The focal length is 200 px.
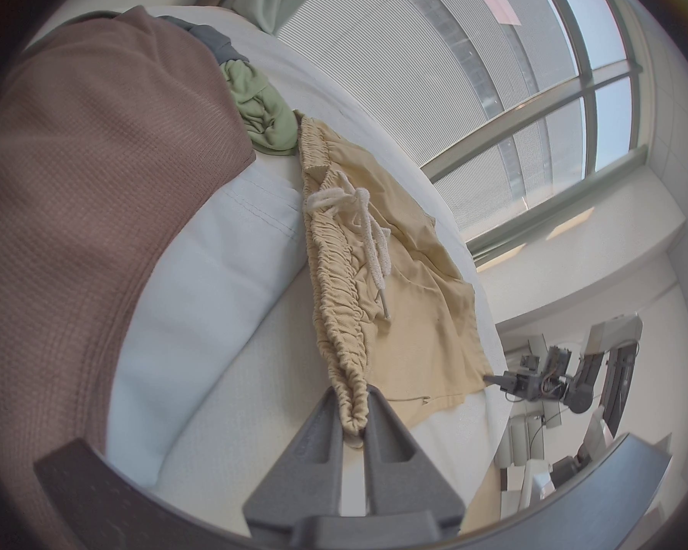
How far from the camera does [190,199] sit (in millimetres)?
81

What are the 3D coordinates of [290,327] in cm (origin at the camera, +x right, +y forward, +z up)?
(-3.4, 12.1, -3.3)

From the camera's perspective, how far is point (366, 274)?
4.98 inches

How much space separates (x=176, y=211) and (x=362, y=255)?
0.107 metres

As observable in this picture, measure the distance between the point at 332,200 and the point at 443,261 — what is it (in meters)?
0.256

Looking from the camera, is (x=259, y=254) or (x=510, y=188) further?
(x=510, y=188)

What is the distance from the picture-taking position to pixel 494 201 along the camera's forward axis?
1498 millimetres

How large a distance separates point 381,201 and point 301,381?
203mm

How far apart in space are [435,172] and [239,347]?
157.3 cm

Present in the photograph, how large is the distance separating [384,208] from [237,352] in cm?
20.8

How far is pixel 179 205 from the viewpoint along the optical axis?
0.074m

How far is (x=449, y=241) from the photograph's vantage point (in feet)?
2.272

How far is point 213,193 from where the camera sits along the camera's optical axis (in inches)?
3.91

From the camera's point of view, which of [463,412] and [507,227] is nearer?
[463,412]

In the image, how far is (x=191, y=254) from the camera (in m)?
0.083

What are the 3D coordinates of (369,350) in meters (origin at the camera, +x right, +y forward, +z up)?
(0.013, 0.097, -0.038)

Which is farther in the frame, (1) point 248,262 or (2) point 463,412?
(2) point 463,412

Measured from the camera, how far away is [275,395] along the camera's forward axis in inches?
3.74

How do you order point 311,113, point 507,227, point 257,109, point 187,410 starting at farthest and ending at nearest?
1. point 507,227
2. point 311,113
3. point 257,109
4. point 187,410

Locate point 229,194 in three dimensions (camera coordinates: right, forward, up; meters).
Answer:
(-0.075, 0.116, 0.053)

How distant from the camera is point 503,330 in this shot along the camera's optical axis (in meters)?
1.839

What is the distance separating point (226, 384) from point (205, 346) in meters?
0.022

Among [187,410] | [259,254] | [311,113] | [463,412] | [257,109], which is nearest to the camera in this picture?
[187,410]
